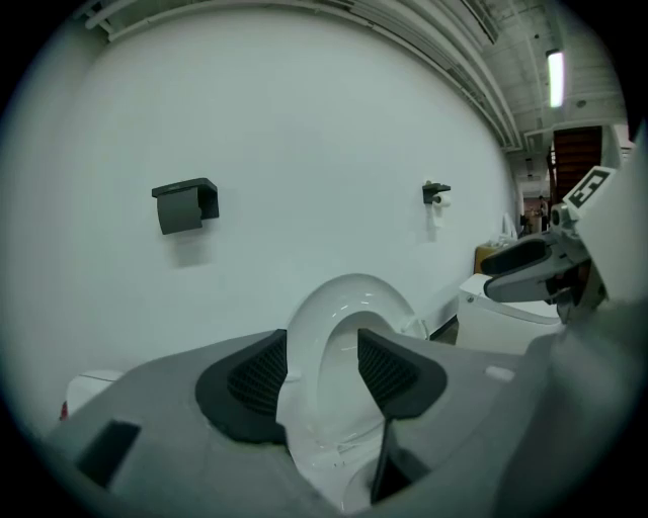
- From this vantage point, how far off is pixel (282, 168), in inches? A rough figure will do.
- 19 in
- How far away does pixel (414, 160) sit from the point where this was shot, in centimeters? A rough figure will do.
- 68 cm
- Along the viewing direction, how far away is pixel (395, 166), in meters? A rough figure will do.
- 0.64 m
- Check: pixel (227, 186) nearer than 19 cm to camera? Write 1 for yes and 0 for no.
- 0
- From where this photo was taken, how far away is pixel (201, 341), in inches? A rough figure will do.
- 18 in
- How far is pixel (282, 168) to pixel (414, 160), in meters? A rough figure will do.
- 0.71 m
